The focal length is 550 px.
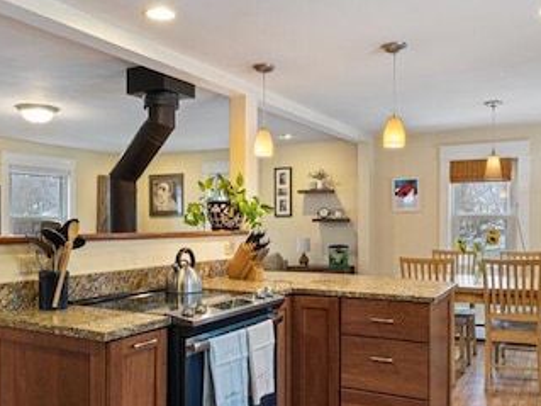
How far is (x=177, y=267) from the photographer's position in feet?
9.20

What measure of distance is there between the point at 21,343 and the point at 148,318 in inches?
19.0

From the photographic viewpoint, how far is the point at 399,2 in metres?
2.65

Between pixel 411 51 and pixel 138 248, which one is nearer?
pixel 138 248

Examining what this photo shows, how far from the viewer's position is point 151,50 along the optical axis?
3.16m

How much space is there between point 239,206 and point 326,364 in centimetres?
120

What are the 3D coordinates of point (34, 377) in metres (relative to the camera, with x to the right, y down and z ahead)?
(-0.86, 0.64, 1.96)

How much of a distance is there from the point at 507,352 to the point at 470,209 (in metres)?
1.57

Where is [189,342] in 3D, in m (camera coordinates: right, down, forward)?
(-0.31, 0.53, 2.06)

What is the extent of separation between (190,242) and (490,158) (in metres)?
3.27

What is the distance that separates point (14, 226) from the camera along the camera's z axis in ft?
21.7

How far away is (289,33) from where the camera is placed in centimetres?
304

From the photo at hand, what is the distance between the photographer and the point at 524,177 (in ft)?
19.0

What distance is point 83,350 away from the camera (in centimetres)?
183

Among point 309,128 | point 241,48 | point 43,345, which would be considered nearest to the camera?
point 43,345

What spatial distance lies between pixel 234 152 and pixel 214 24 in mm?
1164

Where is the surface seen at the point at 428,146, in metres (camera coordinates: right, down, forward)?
(1.77, -0.62, 6.29)

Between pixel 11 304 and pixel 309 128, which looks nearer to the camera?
pixel 11 304

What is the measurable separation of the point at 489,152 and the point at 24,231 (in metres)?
5.47

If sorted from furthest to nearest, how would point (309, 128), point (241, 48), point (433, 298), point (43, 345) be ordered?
point (309, 128) → point (241, 48) → point (433, 298) → point (43, 345)

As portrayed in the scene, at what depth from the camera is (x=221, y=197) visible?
365cm

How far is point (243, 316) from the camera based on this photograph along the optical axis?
2436 mm

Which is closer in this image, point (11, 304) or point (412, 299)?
point (11, 304)
